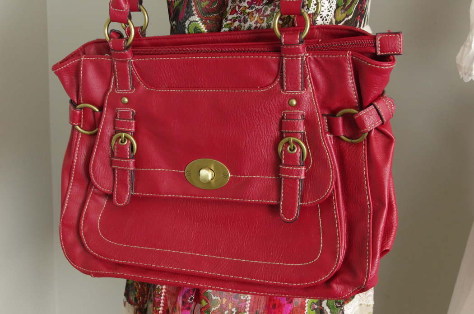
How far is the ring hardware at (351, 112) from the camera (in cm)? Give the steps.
Endpoints: (342, 109), (357, 142)
True span ≈ 3.9 cm
Span in the image = √((357 − 342)² + (142 − 109)²) = 36 px
Focal length ≈ 640 px
Depth = focal length × true span ÷ span in the image = 640 × 3.9 ÷ 36 = 69.3 cm
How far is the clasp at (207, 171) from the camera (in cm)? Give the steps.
Endpoints: (184, 173), (229, 173)
True span ≈ 5.1 cm
Span in the image = 229 − 184 = 45 px
Depth = focal length × true span ÷ span in the image = 640 × 5.1 ÷ 45 = 72.5 cm
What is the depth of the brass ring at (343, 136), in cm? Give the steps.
Endpoints: (351, 108), (351, 143)
True span ≈ 3.6 cm
Span in the image = 143 − 108 = 35 px
Depth = focal length × true span ÷ span in the image = 640 × 3.6 ÷ 35 = 65.8 cm
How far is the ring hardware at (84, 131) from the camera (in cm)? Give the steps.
Endpoints: (87, 103), (87, 134)
True span ≈ 3.8 cm
Span in the image = 134 − 103 = 31 px
Depth = focal length × true span ÷ span in the image = 640 × 3.8 ÷ 31 = 78.5 cm
